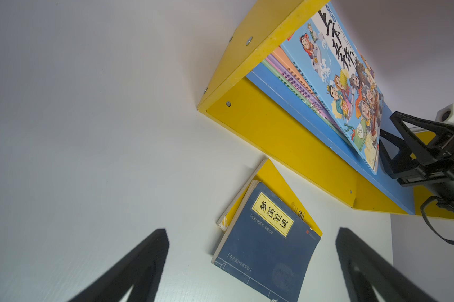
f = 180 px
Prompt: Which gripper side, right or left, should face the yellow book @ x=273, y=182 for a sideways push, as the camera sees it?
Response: right

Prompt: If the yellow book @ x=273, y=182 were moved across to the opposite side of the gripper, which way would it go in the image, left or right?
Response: left

